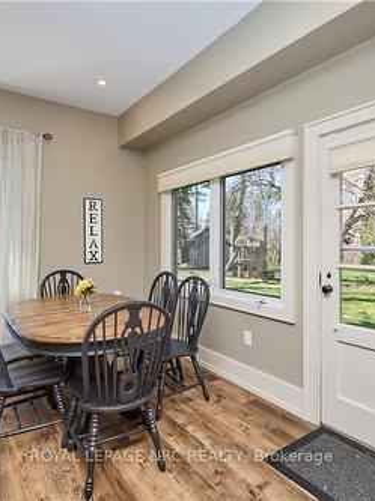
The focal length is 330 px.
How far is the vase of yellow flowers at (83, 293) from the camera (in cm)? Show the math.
Endpoints: (84, 278), (84, 312)
Physical size ≈ 25.3 cm
Size in the image = 312 - 278 = 34 px
Depth = focal length * physical size / size in the image = 330 * 25.3 / 34 = 245.6 cm
